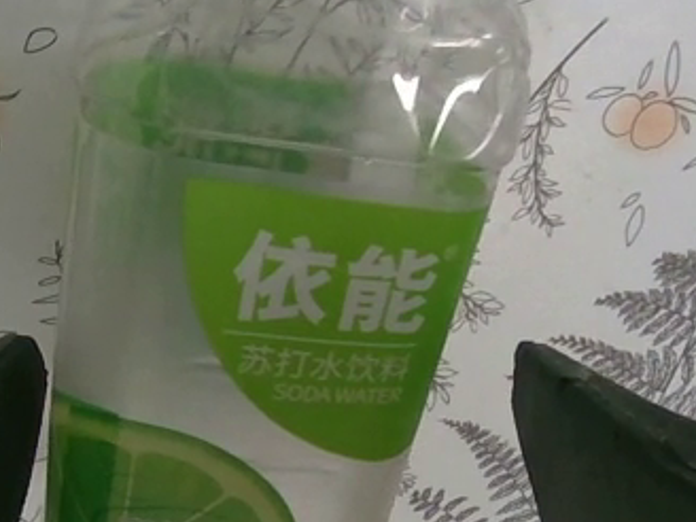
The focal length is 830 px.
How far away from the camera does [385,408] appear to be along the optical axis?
118mm

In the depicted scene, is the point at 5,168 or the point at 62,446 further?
the point at 5,168

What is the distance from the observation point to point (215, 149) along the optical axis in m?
0.098

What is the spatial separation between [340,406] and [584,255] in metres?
0.088

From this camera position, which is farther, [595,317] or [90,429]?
[595,317]

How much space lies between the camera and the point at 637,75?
16.5cm

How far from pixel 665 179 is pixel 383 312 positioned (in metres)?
0.095

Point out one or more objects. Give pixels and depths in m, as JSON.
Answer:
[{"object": "green-and-white label", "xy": [276, 272], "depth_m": 0.103}]

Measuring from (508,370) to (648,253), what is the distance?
0.039m

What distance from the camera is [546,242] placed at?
0.587 feet

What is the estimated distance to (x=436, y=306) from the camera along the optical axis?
11.3 cm

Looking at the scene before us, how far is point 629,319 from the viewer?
19.3 centimetres

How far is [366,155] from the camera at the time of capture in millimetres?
103

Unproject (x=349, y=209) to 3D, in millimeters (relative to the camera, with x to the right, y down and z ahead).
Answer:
(0, -6, 102)

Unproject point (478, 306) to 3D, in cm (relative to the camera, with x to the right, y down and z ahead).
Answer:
(2.8, 1.0, 18.3)

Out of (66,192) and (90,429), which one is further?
(66,192)

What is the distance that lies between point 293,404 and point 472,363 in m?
0.085

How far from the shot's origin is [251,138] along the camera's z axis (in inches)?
3.91
